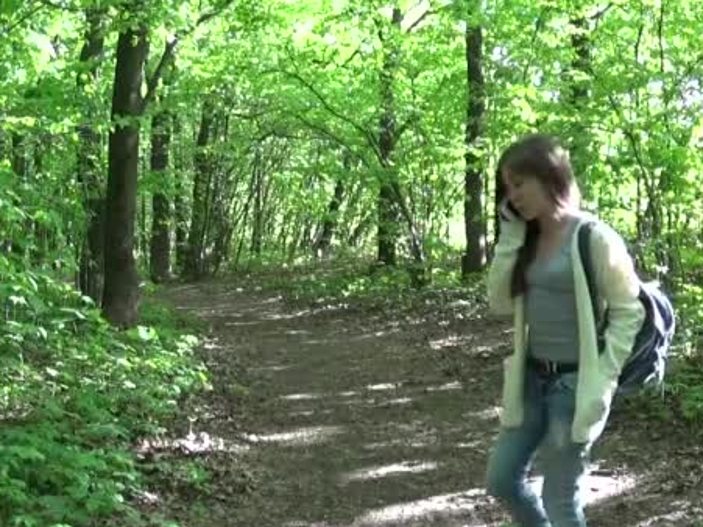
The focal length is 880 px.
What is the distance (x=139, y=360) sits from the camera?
8524 mm

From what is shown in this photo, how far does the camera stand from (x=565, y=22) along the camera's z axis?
11858mm

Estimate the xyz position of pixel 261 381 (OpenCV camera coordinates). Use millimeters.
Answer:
(-1044, 1359, 10192)

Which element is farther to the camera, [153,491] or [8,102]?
[8,102]

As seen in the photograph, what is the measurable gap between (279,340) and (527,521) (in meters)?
9.71

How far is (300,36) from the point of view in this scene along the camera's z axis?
1740cm

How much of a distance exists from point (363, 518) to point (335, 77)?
1299 cm

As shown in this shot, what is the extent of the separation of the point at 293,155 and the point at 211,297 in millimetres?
9361

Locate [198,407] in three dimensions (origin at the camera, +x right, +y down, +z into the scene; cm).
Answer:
(-143, 135, 828)

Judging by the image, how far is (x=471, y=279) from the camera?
16.0 meters

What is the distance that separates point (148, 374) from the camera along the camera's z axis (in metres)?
8.32

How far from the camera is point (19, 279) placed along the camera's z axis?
749cm

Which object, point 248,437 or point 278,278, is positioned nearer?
point 248,437

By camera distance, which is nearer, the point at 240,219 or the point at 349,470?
the point at 349,470

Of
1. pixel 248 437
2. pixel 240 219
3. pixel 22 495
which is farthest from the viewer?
pixel 240 219

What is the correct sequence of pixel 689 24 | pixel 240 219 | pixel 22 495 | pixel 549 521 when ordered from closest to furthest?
pixel 549 521, pixel 22 495, pixel 689 24, pixel 240 219

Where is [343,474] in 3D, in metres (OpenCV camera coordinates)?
(-0.06, 1.66, 6.92)

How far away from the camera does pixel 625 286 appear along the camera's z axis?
3.29 metres

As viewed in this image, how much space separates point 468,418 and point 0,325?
4447mm

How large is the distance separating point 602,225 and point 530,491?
1.18 metres

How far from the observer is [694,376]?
25.2 ft

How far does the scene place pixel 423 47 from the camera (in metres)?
16.7

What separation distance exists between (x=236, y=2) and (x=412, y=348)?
5573 mm
